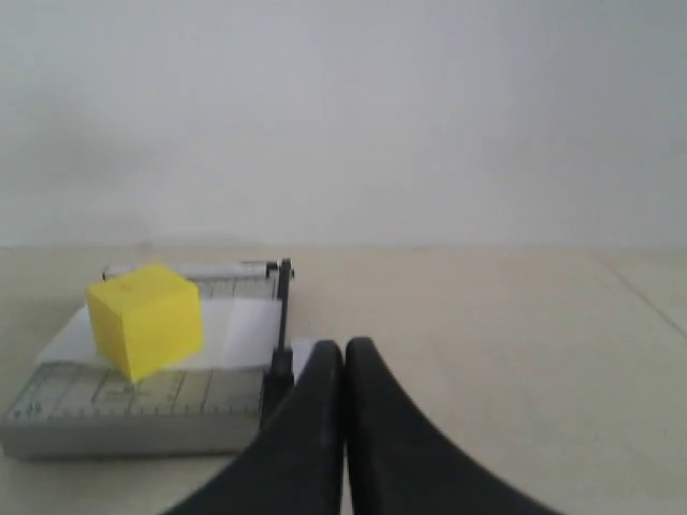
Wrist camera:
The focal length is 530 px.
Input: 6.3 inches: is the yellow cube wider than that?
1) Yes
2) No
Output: 2) No
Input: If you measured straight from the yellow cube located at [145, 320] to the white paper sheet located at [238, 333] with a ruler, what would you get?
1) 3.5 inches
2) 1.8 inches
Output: 1) 3.5 inches
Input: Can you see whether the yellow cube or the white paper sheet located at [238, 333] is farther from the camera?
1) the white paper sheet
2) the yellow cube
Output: 1) the white paper sheet
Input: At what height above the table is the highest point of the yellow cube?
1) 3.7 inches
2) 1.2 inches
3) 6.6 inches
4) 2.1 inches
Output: 1) 3.7 inches
